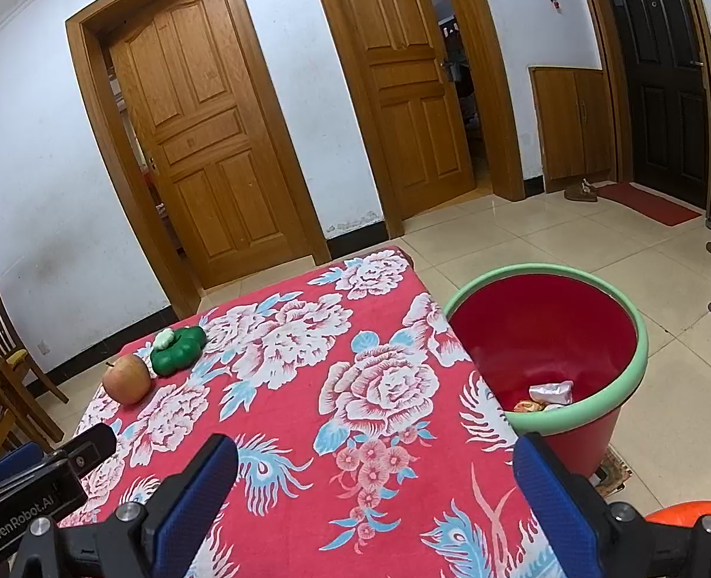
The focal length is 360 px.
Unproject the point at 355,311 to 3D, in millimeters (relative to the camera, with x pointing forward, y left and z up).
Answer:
(453, 0, -28)

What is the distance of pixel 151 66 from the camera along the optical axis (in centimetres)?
162.4

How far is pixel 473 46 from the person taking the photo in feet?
6.006

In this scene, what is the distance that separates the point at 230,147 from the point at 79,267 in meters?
1.147

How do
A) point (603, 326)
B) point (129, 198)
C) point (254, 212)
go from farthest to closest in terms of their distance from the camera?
point (254, 212) → point (129, 198) → point (603, 326)

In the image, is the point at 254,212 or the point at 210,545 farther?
the point at 254,212

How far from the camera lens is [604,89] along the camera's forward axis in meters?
1.870

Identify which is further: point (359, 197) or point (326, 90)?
point (359, 197)

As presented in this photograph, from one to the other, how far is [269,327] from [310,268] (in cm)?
162.4

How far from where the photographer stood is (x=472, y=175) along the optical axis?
2533 mm

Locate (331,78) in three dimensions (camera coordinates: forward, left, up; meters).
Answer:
(1.667, 0.134, 1.113)

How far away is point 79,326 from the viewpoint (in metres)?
1.839

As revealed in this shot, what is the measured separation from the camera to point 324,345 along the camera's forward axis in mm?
408

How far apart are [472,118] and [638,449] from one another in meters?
2.680

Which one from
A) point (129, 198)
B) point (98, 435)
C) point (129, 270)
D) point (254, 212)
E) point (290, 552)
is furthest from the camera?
point (254, 212)

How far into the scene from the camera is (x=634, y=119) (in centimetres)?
187.8

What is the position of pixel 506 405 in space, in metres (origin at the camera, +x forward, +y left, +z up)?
(0.521, -0.242, -0.182)

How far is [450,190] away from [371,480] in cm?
247.4

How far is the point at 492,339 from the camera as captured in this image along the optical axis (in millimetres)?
478

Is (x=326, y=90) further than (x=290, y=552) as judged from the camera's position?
Yes

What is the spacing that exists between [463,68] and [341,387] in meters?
3.046

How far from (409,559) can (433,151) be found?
2.479 metres

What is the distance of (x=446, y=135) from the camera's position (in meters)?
2.329
